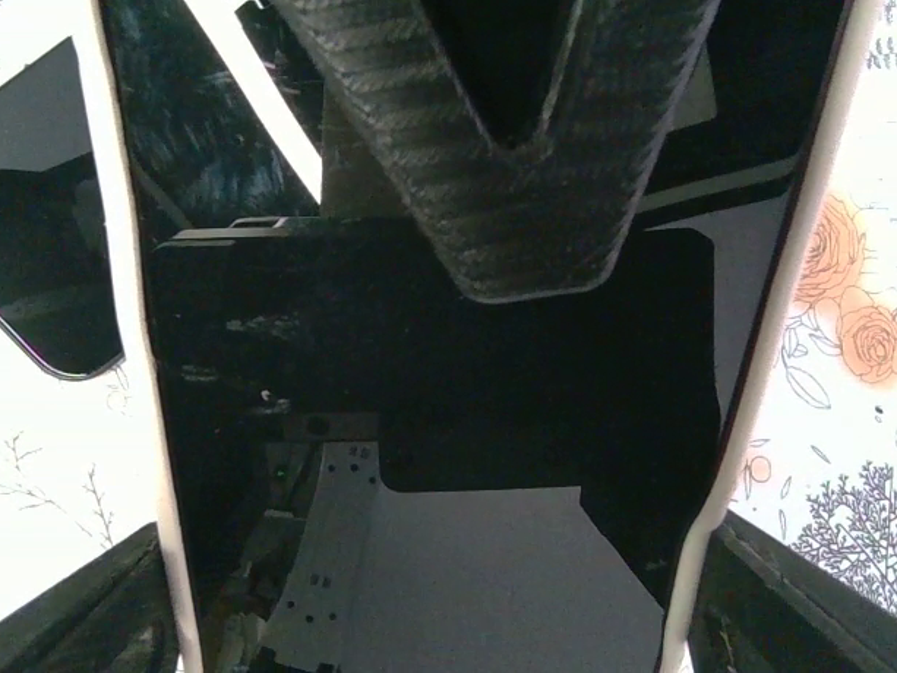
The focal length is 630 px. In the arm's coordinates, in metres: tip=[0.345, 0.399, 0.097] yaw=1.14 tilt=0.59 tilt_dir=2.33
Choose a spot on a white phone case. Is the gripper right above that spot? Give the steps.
White phone case: at (169, 524)
Where the gripper would land: (435, 551)
Offset right in the picture: about -0.037 m
Offset up in the picture: about 0.007 m
Picture right, in the arm's axes = (cos(yaw), sin(yaw)) = (cos(1.14), sin(1.14)) = (0.418, 0.909)
Picture up, in the arm's axes = (-sin(yaw), cos(yaw)) = (-0.909, 0.418)
Move = offset right * picture right + offset up * picture up = -0.037 * (0.418, 0.909) + 0.007 * (-0.909, 0.418) = (-0.022, -0.031) m
New position = tip + move = (0.345, 0.399) + (-0.022, -0.031) = (0.323, 0.368) m
Distance to move = sqrt((-0.022)^2 + (-0.031)^2) = 0.038 m
Lined up (within 0.02 m)? 0.038 >= 0.02, so no
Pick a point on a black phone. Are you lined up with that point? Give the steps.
Black phone: at (5, 264)
Where the gripper would land: (435, 551)
Offset right in the picture: about -0.092 m
Offset up in the picture: about 0.057 m
Picture right, in the arm's axes = (cos(yaw), sin(yaw)) = (cos(1.14), sin(1.14)) = (0.418, 0.909)
Picture up, in the arm's axes = (-sin(yaw), cos(yaw)) = (-0.909, 0.418)
Move = offset right * picture right + offset up * picture up = -0.092 * (0.418, 0.909) + 0.057 * (-0.909, 0.418) = (-0.090, -0.060) m
New position = tip + move = (0.345, 0.399) + (-0.090, -0.060) = (0.255, 0.339) m
Distance to move = sqrt((-0.090)^2 + (-0.060)^2) = 0.108 m
Lined up (within 0.02 m)? 0.108 >= 0.02, so no
